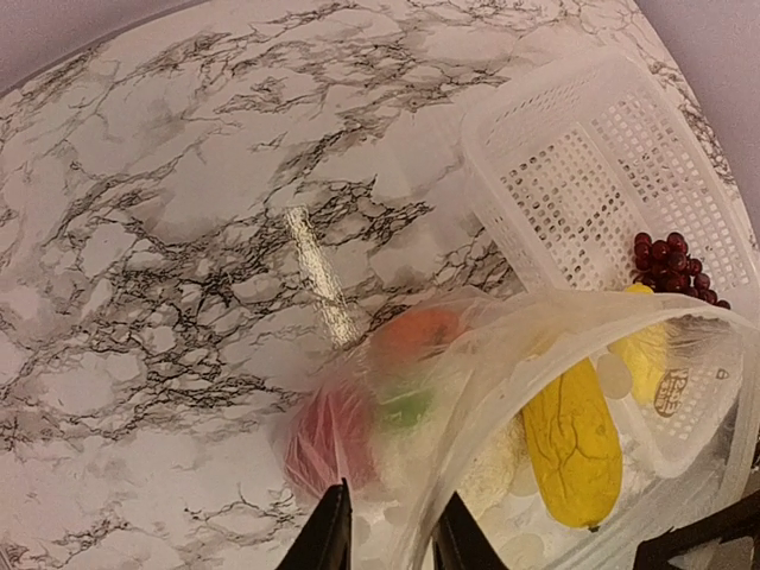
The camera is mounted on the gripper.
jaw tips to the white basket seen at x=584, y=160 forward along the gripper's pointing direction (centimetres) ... 35
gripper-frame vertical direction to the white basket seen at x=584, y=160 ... up
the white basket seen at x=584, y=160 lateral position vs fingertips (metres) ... right 0.22
